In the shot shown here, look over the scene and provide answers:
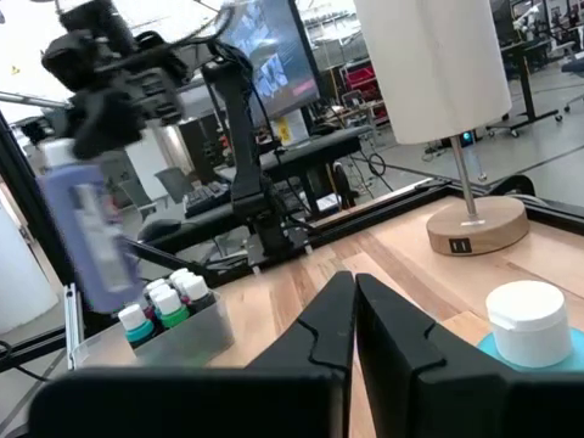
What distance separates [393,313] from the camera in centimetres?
7.7

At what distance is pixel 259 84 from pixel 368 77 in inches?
151.77

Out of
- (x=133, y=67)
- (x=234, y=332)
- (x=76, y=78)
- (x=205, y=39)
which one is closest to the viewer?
(x=76, y=78)

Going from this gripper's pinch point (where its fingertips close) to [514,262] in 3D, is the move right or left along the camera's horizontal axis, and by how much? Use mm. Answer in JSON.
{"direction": "right", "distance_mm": 259}

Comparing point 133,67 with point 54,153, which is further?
point 133,67

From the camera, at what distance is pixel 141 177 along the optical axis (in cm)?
420.8

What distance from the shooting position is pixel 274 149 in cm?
129.3

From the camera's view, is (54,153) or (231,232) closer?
(54,153)

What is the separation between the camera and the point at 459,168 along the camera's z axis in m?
0.548

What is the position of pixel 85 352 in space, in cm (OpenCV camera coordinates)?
(-34.4, 22.3, 68.2)

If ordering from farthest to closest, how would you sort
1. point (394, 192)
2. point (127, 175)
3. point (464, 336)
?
point (127, 175)
point (394, 192)
point (464, 336)

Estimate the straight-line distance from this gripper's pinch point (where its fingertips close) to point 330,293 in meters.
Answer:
0.021

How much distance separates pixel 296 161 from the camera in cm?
123.6

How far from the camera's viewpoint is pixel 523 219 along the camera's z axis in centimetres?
51.9

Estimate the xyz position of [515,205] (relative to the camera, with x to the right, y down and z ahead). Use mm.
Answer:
(321, -20, 548)

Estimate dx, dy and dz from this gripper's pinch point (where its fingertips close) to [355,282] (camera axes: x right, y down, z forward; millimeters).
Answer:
(-2, -3, -13)

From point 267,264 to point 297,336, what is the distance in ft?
2.307

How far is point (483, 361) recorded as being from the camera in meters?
0.059

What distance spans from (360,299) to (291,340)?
26 mm

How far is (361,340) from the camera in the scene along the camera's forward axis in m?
0.090

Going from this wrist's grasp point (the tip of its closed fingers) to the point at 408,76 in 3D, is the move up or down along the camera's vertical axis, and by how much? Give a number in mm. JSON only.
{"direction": "up", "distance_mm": 192}

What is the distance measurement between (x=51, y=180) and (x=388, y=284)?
0.406 m

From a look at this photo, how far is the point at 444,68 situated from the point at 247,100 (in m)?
0.422

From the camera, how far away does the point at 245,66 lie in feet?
2.542

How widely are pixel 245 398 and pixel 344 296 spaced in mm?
54

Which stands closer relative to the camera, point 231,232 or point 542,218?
point 542,218

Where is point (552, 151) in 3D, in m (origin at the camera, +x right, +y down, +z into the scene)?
(2.431, -0.629, 3.514)
